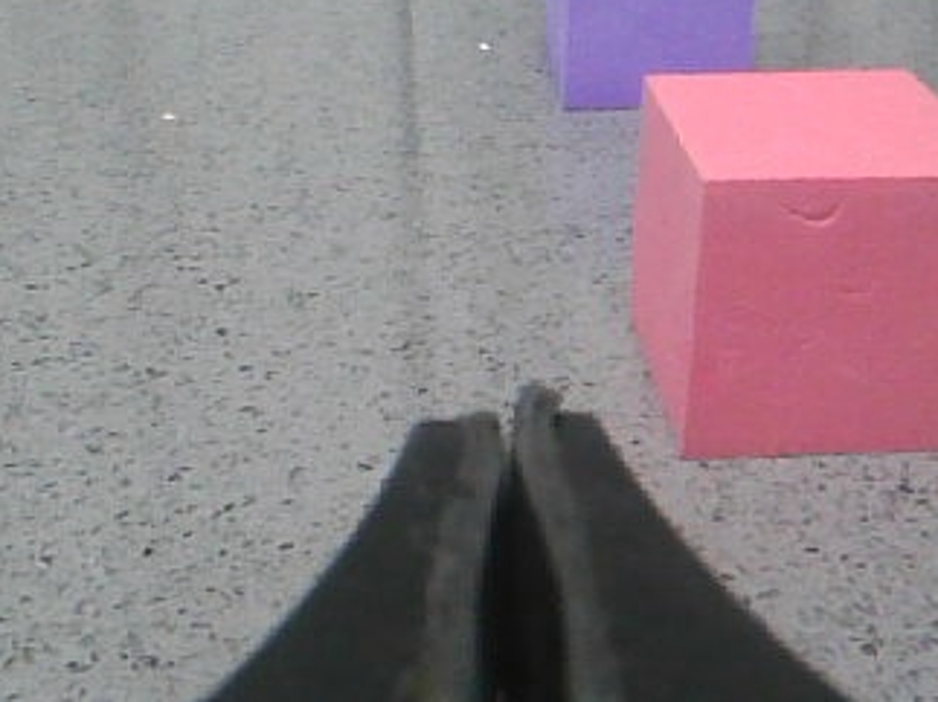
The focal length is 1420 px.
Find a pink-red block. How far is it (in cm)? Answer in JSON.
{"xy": [826, 216], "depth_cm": 26.2}
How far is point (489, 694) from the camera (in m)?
0.095
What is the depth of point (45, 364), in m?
0.314
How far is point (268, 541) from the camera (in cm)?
25.6
